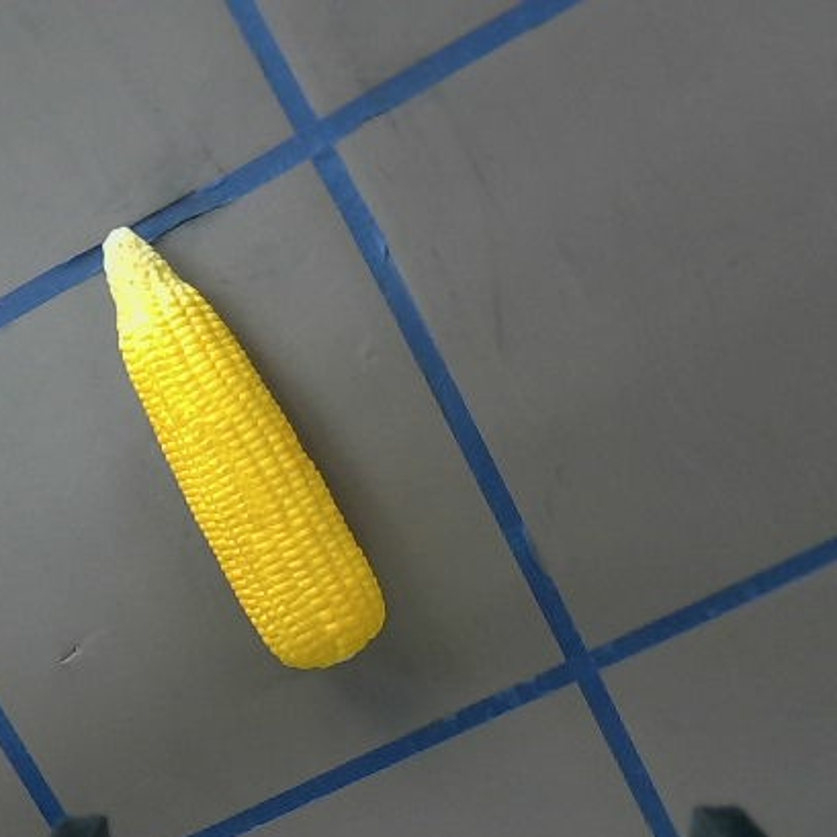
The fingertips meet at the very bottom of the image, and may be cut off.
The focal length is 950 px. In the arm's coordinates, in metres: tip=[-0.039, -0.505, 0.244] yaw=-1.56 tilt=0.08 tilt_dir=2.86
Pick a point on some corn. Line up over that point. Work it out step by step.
Corn: at (269, 520)
Going straight down, the gripper lands at: (362, 526)
Offset right in the picture ≈ -0.036 m
Offset up in the picture ≈ 0.012 m
Picture right, in the arm's axes = (cos(yaw), sin(yaw)) = (cos(-1.56), sin(-1.56)) = (0.011, -1.000)
Picture up, in the arm's axes = (-sin(yaw), cos(yaw)) = (1.000, 0.011)
Move = offset right × picture right + offset up × picture up = -0.036 × (0.011, -1.000) + 0.012 × (1.000, 0.011) = (0.012, 0.036) m
Goal = tip + move = (-0.039, -0.505) + (0.012, 0.036) = (-0.027, -0.469) m
Length of the move = √(0.012² + 0.036²) = 0.038 m
Lined up already (within 0.02 m)? 0.038 ≥ 0.02, so no
